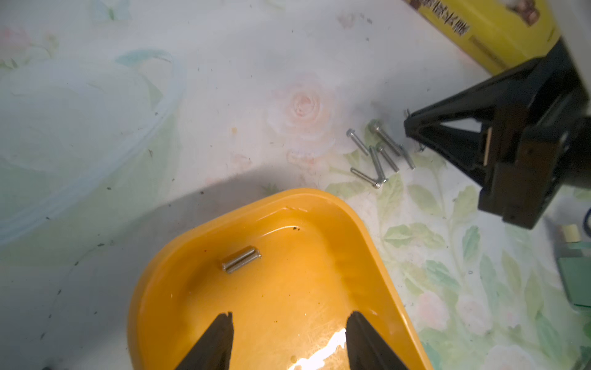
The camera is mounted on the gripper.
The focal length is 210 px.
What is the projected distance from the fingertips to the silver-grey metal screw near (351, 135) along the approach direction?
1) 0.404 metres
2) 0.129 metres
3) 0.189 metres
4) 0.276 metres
3
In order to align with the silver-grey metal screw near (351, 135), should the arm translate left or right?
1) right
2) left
1
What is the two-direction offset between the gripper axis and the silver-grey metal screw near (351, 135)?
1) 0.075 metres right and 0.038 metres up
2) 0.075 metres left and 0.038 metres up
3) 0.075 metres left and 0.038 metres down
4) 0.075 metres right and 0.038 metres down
1
